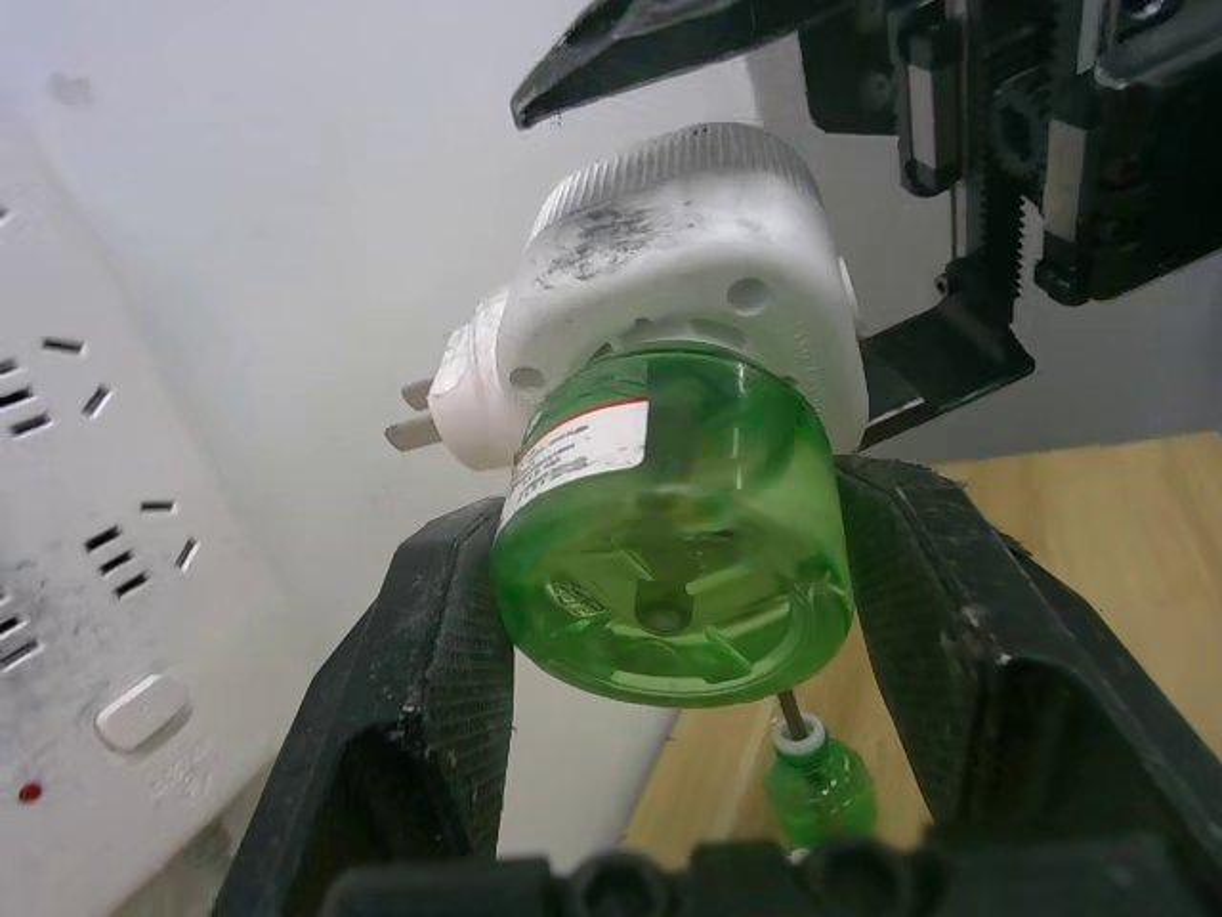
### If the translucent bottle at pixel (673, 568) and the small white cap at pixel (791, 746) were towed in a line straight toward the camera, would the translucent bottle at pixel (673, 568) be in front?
yes

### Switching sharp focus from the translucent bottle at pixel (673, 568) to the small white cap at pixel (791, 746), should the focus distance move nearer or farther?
farther

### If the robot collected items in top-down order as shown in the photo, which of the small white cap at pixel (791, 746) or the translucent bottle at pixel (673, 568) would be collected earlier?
the translucent bottle

